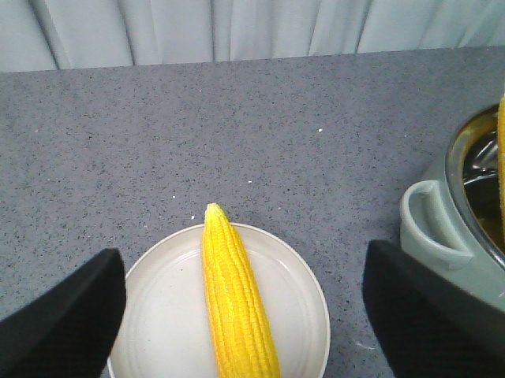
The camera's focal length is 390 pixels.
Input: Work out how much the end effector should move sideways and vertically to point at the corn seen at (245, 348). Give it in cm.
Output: right 0.3; down 17.0
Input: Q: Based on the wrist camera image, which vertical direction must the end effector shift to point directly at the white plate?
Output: down
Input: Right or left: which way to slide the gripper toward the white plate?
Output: left
